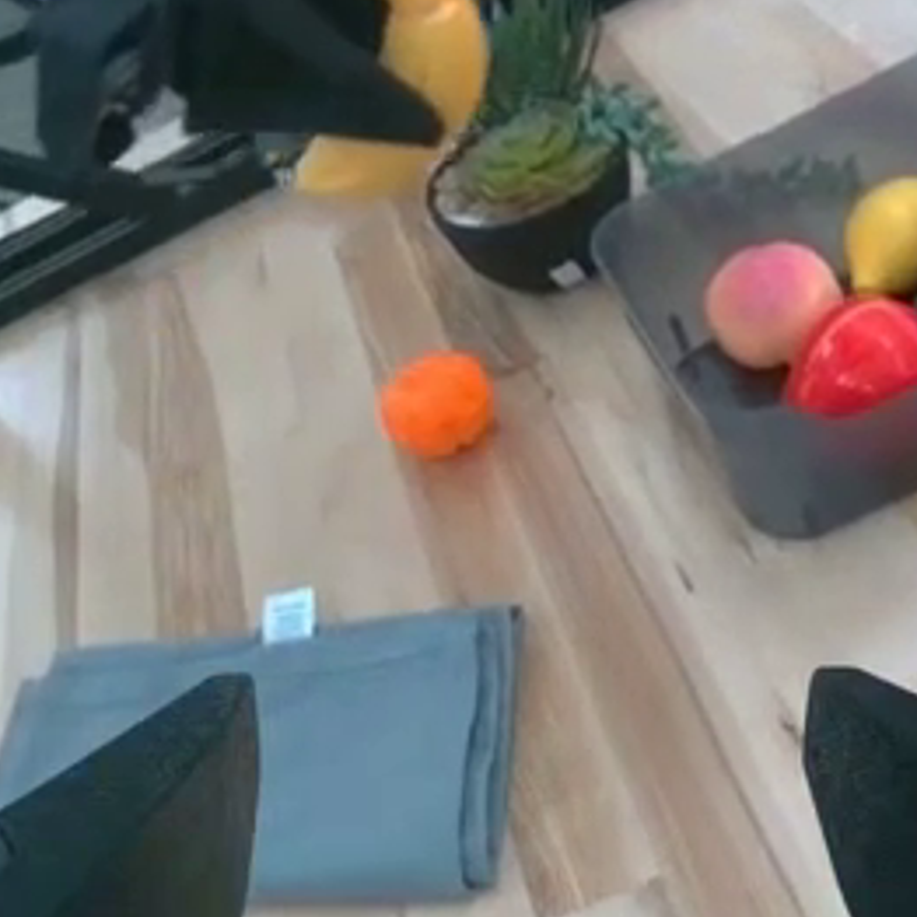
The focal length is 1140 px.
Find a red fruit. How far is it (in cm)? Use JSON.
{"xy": [869, 358], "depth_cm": 40.0}
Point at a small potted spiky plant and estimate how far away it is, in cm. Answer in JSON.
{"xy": [537, 176], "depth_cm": 51.7}
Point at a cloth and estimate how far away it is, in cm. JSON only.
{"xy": [390, 691], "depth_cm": 44.1}
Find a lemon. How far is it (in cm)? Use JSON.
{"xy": [908, 211], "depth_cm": 45.0}
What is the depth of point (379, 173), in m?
0.374
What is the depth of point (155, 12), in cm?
30.7
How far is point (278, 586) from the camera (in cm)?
52.1
